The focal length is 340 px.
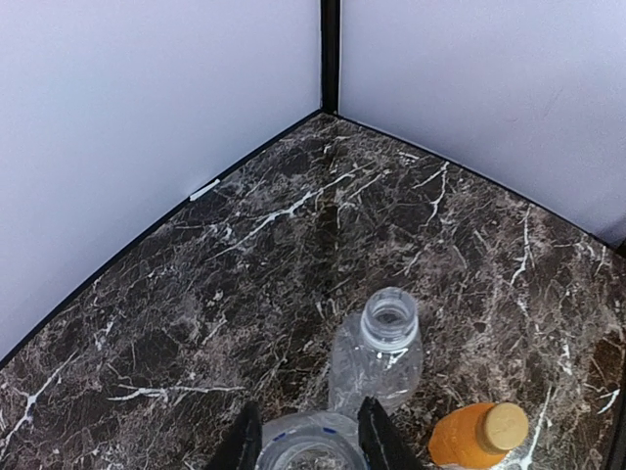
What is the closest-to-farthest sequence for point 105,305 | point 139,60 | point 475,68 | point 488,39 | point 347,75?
point 139,60
point 105,305
point 488,39
point 475,68
point 347,75

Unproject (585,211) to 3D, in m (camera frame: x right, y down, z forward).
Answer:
(0.542, -0.047, 0.491)

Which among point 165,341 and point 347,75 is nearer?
point 165,341

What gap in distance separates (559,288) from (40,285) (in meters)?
0.763

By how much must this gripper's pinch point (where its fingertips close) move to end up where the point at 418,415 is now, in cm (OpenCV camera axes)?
(11.6, 13.4, 21.3)

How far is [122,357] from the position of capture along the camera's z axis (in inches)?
13.94

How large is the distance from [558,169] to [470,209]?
0.716 ft

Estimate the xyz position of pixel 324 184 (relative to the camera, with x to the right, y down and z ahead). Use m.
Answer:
(0.031, -0.085, 0.545)

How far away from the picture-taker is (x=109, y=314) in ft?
1.290

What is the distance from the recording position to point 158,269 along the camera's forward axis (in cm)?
44.3

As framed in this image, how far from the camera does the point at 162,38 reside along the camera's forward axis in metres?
0.382

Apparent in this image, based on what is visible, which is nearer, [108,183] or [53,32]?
[53,32]

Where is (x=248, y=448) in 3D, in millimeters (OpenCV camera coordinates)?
(-14, 51, 69)

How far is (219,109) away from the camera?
531mm

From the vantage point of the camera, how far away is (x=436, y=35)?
1.648 ft

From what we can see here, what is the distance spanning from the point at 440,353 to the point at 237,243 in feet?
1.004

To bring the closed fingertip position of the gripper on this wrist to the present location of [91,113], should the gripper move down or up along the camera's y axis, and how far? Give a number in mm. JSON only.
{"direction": "up", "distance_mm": 214}

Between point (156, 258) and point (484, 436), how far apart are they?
450 mm

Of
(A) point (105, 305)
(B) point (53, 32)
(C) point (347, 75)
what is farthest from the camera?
(C) point (347, 75)

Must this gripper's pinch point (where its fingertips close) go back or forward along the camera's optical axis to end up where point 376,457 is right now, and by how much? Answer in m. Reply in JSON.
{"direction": "back", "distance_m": 0.023}

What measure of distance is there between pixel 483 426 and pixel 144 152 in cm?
52.4

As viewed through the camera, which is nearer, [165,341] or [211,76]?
[165,341]

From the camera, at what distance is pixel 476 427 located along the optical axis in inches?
7.99

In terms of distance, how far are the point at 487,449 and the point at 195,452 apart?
0.902ft

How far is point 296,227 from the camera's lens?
48.5cm

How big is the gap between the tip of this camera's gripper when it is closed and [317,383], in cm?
26.6

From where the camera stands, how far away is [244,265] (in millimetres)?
444
